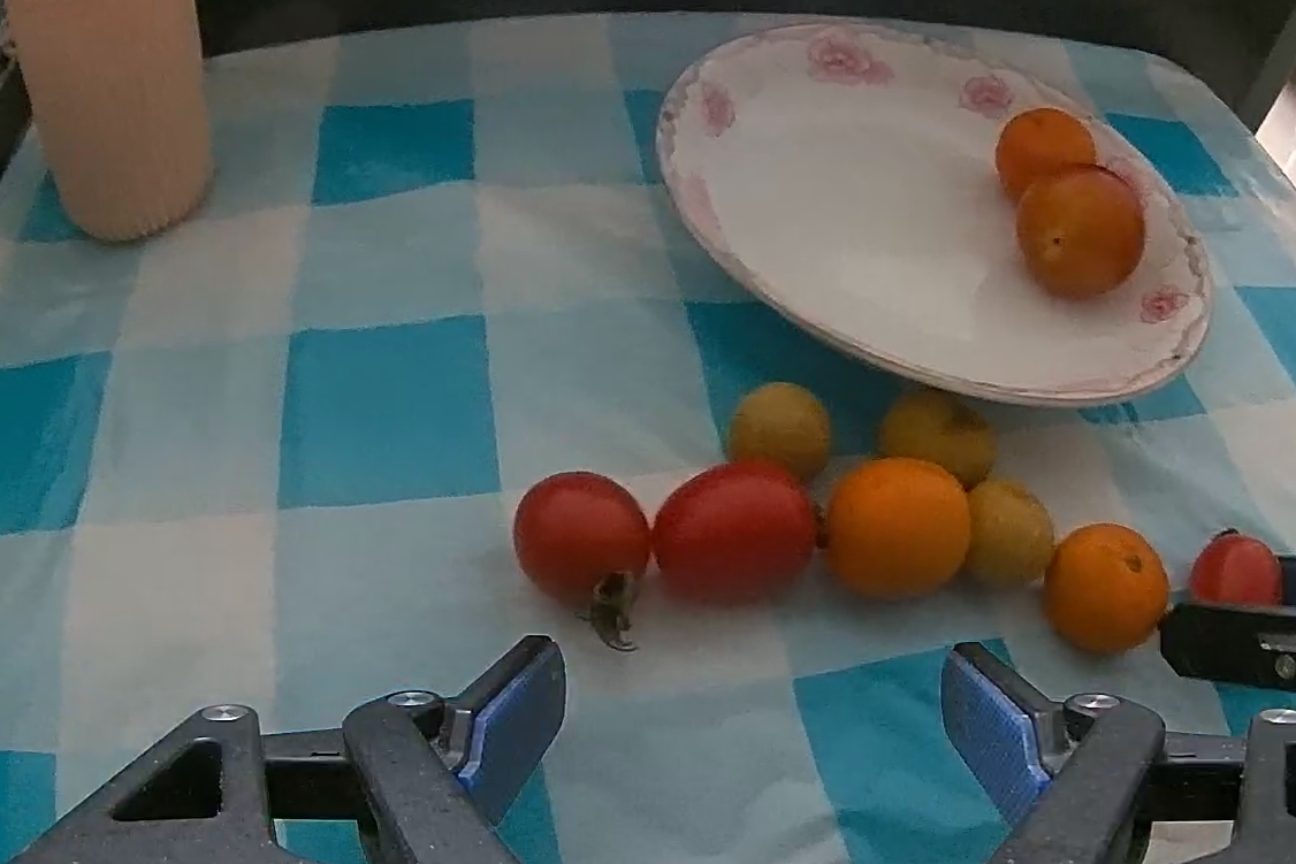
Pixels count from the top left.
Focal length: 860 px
Query: On a mirror-reversed display of this view, which side of the round red tomato seen at (738,532) would the orange fruit seen at (1103,588) show up on, right or left?
Result: left
Query: If the arm adds an item to the left end of the row formed by the orange fruit seen at (1103,588) and the round red tomato seen at (738,532), which one does it go next to, the round red tomato seen at (738,532) or the orange fruit seen at (1103,588)?
Result: the round red tomato
